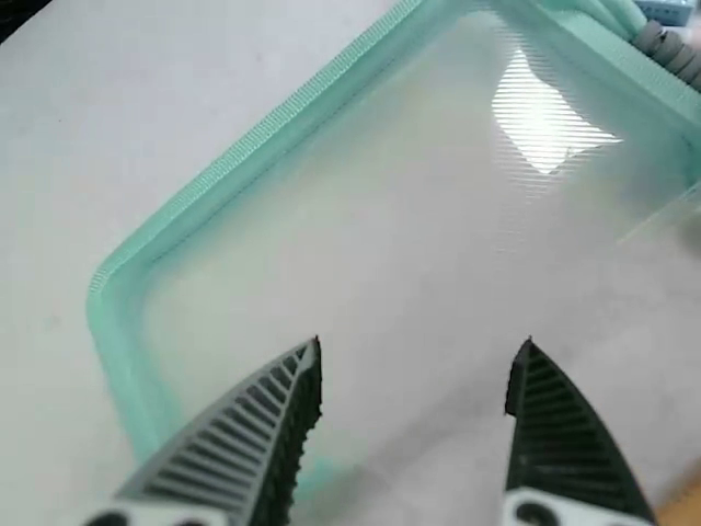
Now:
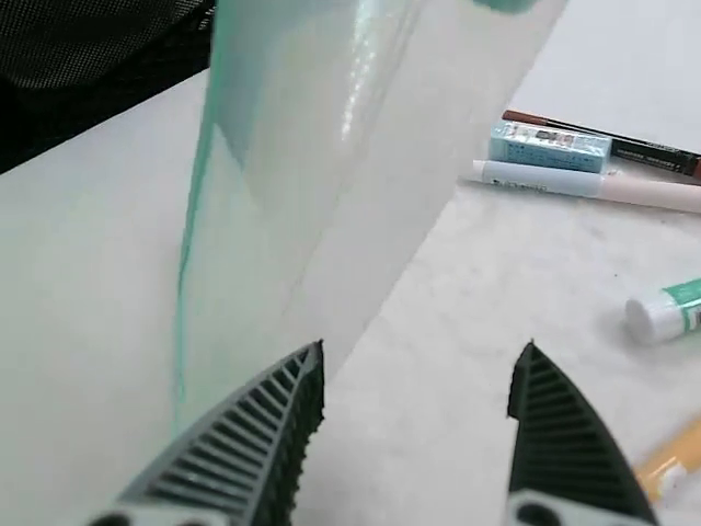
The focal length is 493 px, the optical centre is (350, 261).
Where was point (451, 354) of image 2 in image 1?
[503, 305]
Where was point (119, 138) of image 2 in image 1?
[46, 56]
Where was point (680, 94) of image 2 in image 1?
out of view
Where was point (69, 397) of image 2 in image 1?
[60, 391]
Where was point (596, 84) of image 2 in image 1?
out of view
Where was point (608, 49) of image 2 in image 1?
out of view
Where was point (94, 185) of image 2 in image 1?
[29, 124]
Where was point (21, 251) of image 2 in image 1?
out of view
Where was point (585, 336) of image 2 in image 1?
[674, 269]
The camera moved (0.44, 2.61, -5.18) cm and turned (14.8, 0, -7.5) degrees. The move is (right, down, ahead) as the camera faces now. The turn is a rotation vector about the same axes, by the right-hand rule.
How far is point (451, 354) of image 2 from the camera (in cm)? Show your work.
Match in image 1: (503, 305)
Lens distortion: small
Without the rotation = (503, 305) rotated by (-14.8, 0, 7.5) degrees = (497, 461)
Parallax in y = 461 - 354 = 107 px
Pixels from centre = 461 - 261 = 200 px
Depth = (focal length × move down - pixels from centre × move ahead) / parallax = (493 × 2.61 - 200 × (-5.18)) / 107 = (1286.73 - (-1036)) / 107 = 2322.73 / 107 = 21.7 cm
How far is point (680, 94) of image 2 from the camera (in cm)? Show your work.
Match in image 1: out of view, so can't triangulate
Depth ≈ 25.1 cm
